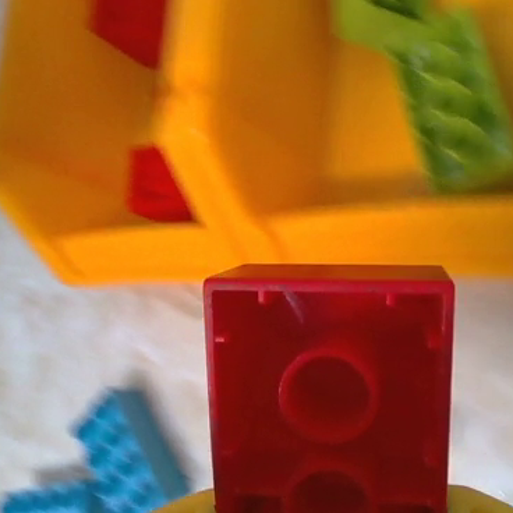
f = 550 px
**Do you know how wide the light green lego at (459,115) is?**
Around 3.2 cm, I'd say.

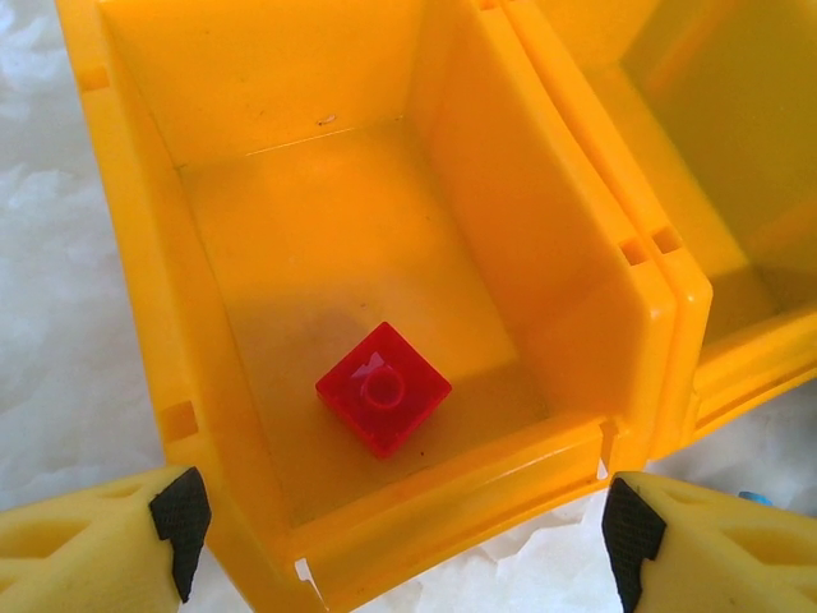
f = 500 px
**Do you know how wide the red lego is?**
Around 3.2 cm, I'd say.

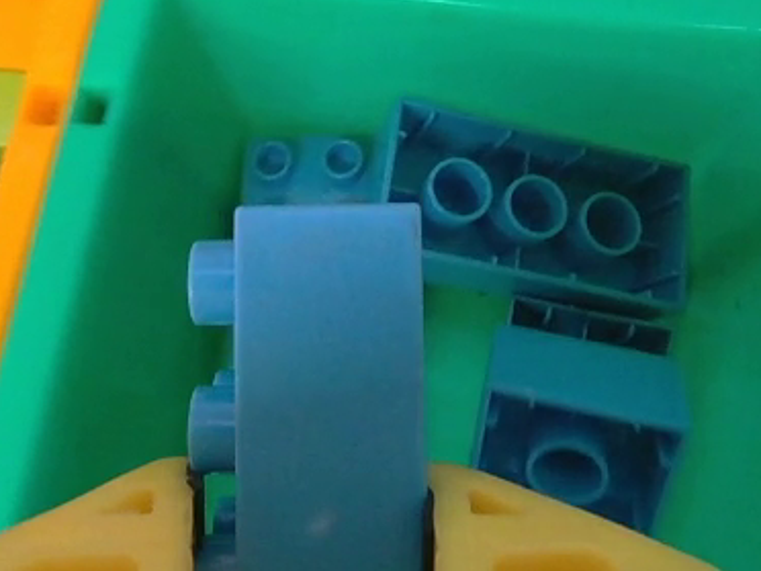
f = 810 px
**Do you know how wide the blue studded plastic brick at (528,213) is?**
Around 3.2 cm, I'd say.

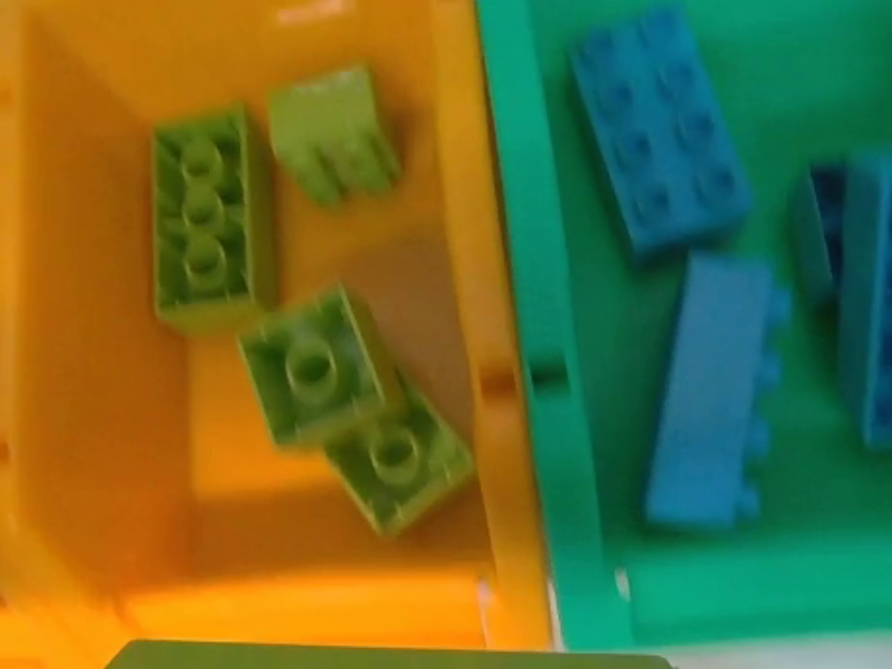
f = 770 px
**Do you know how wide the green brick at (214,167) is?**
Around 3.6 cm, I'd say.

